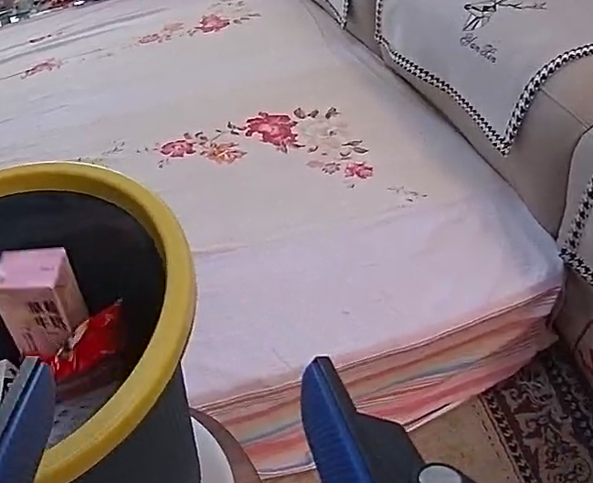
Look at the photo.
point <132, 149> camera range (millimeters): 1199
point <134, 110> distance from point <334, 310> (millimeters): 802
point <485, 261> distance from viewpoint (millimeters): 891
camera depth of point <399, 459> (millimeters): 89
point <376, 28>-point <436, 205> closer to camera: point <436, 205>
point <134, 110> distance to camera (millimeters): 1336
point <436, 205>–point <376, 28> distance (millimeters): 549
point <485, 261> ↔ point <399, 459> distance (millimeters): 855
